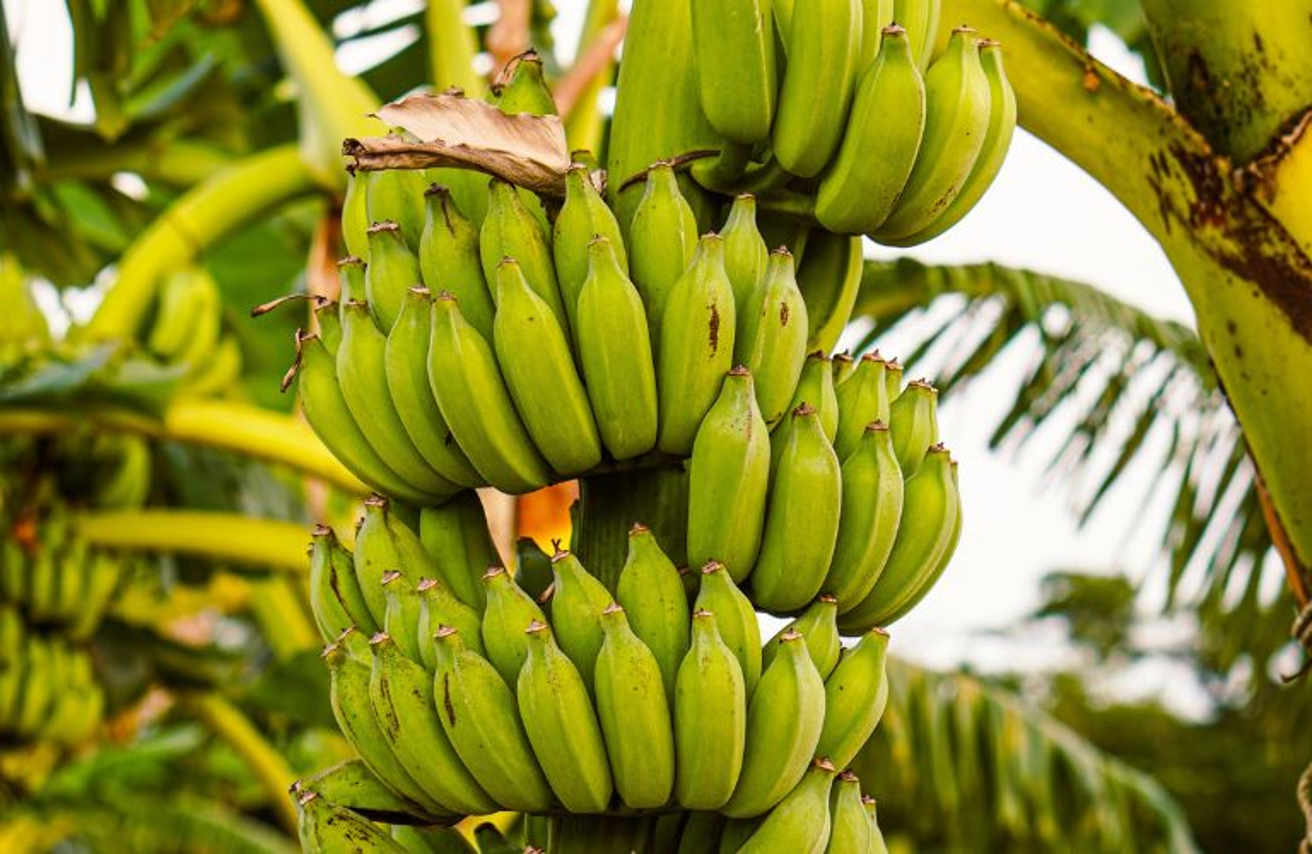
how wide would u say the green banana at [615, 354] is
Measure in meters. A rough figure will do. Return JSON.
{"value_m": 0.04}

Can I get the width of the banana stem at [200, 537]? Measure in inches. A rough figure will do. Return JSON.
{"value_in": 2}

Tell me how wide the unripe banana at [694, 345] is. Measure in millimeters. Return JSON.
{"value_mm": 41}

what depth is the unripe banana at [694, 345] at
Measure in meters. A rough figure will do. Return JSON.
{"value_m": 1.29}

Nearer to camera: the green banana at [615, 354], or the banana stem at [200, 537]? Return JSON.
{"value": "green banana"}

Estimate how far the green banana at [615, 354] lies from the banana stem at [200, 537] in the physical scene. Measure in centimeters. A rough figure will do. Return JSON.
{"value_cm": 146}

